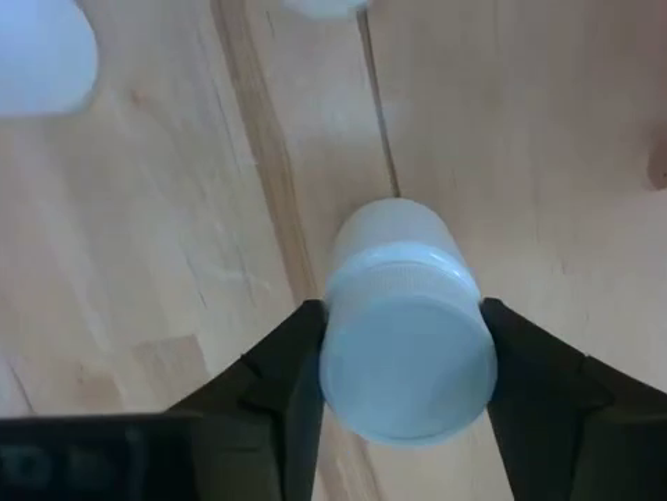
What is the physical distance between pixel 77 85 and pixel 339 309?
0.120 m

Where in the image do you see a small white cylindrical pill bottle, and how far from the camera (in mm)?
(406, 341), 88 mm

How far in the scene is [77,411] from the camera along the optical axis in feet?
0.675

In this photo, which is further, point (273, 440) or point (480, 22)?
point (480, 22)

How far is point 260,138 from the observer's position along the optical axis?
15.2 cm

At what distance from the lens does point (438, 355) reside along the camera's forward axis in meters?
0.088

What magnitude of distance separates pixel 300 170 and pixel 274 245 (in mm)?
29

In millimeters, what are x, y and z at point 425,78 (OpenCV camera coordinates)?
(28, -53, 137)

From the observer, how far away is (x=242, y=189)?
0.159 metres

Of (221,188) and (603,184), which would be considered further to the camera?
(221,188)

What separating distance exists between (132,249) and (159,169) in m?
0.034

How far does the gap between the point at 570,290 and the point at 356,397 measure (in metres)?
0.097

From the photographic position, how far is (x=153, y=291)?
0.587ft

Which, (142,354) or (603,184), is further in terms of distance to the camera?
(142,354)

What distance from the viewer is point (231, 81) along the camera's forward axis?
148 mm

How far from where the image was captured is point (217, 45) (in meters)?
0.145

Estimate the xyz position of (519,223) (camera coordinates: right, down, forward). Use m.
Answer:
(0.061, -0.009, 0.145)

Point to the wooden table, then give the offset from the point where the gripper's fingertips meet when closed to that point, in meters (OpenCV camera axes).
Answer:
(175, 251), offset (-0.077, -0.018, 0.064)

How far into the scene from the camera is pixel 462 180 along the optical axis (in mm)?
144
